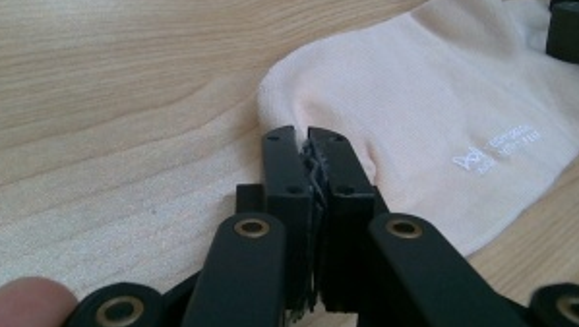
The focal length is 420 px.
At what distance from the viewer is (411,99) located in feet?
0.477

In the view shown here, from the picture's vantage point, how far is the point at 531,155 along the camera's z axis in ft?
0.509

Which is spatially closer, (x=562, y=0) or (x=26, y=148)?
(x=26, y=148)

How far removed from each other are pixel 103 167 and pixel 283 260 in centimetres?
5.9

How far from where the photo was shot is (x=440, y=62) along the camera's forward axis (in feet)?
0.543

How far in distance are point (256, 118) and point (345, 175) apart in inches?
1.69

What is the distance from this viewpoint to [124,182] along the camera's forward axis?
10.1 centimetres

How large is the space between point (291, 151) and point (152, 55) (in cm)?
5.8

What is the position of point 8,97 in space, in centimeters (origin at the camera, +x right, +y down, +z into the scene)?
(-7.0, -1.6, 9.9)

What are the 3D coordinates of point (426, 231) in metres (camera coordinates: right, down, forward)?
(0.023, 0.012, 0.074)

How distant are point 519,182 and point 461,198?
3.0cm

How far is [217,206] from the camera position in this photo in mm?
108

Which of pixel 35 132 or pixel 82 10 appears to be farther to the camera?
pixel 82 10

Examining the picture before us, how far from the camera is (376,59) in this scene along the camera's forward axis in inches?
5.84

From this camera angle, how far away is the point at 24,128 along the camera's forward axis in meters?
0.098

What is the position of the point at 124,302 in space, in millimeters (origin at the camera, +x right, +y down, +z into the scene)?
(-24, 20, 60)

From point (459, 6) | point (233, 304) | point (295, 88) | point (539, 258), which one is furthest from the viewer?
point (459, 6)

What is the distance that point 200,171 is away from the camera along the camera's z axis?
4.34 inches

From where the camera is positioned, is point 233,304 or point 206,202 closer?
point 233,304

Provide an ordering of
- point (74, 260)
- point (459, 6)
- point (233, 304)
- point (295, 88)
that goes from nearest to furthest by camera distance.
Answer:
point (233, 304) < point (74, 260) < point (295, 88) < point (459, 6)

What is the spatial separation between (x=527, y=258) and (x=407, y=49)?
0.271 feet

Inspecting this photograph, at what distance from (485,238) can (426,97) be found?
0.052m

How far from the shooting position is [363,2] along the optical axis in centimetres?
16.8
